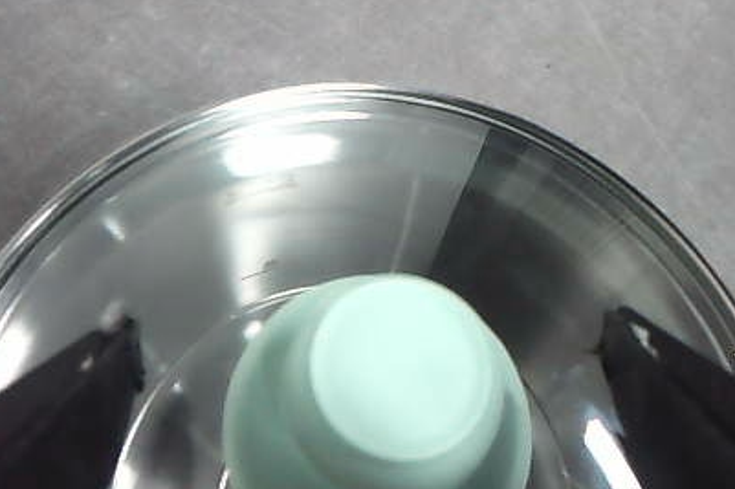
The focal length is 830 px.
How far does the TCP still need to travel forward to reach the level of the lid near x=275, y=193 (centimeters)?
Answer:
Estimated 6.7cm.
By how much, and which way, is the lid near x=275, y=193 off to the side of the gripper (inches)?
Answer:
Around 0.9in to the left.
